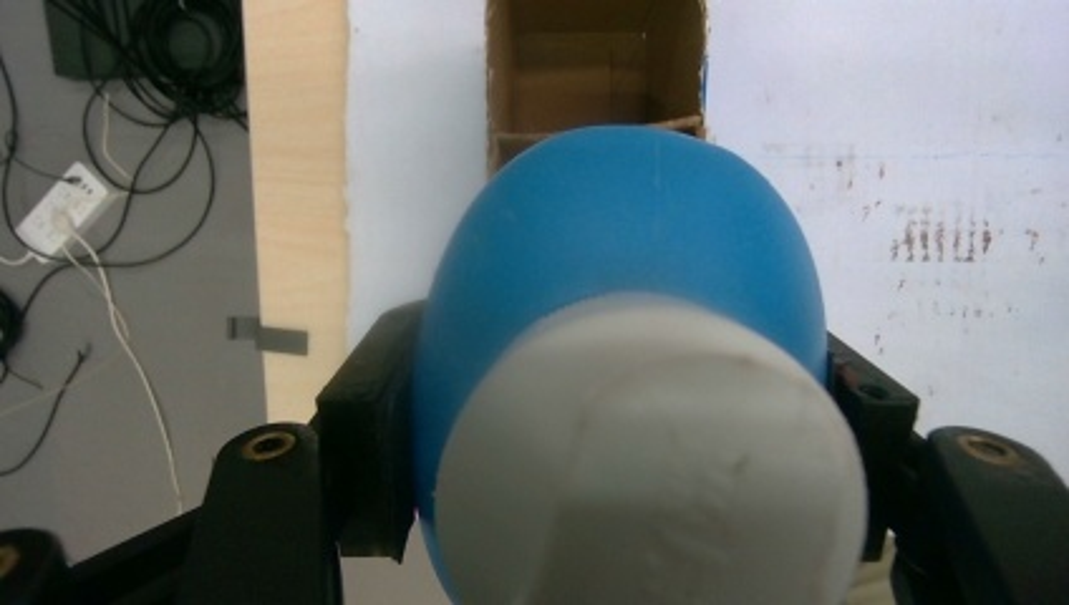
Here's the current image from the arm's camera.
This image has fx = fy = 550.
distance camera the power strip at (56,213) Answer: About 114.8 cm
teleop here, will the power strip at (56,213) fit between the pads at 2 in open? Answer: Nope
